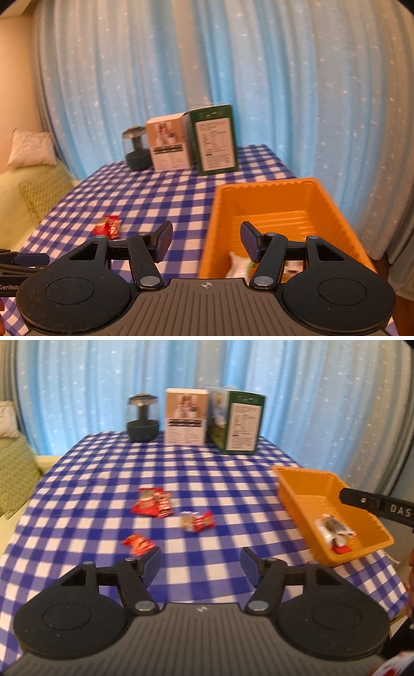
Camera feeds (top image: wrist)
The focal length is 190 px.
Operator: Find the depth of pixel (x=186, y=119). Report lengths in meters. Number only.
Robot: 0.653
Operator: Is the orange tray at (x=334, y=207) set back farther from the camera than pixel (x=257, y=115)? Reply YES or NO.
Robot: NO.
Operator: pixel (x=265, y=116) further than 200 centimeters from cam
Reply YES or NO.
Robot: NO.
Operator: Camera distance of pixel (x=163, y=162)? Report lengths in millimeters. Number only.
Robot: 672
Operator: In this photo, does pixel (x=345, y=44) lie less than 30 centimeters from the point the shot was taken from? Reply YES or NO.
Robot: NO.
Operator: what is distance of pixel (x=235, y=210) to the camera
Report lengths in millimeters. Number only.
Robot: 393
